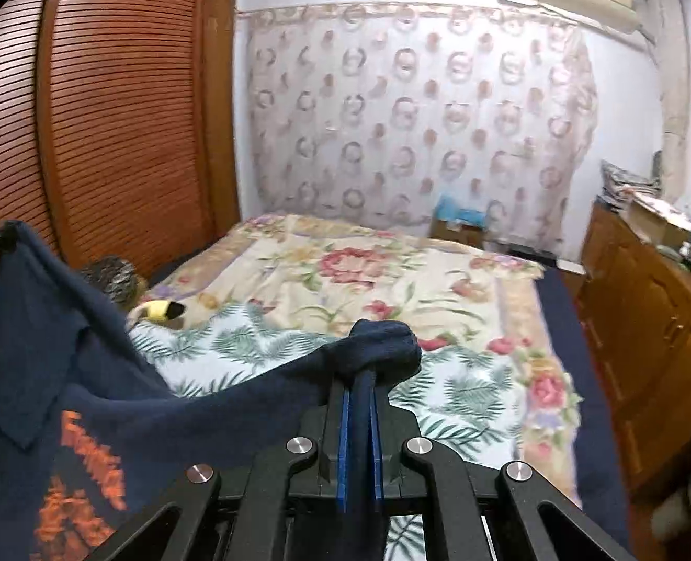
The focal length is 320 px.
Estimate, in the real 3D scene, the distance from the palm-leaf sheet located at x=464, y=393 to pixel x=169, y=262.

116.6 centimetres.

